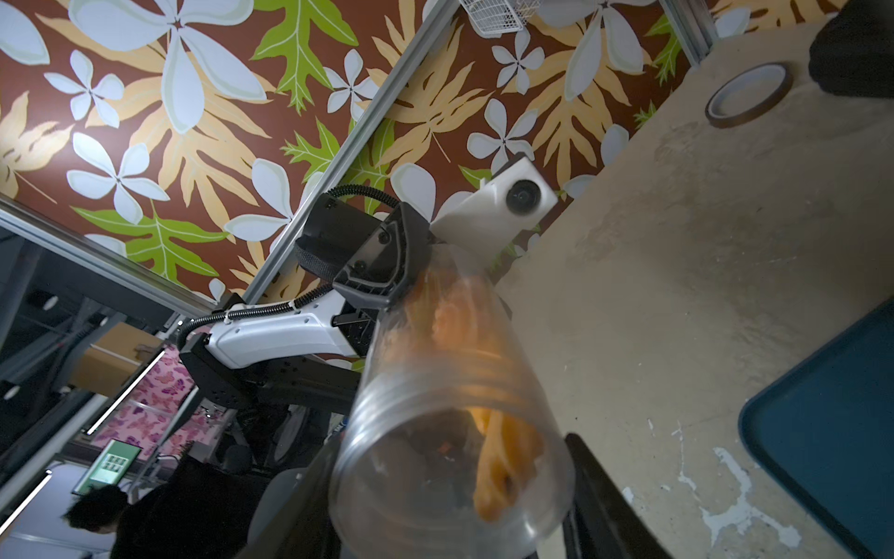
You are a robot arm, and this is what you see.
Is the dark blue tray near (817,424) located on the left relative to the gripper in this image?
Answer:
no
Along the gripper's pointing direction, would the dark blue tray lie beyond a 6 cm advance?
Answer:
yes
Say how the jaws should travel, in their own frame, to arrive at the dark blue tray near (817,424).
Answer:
29.9 cm right, 12.3 cm down and 11.7 cm forward
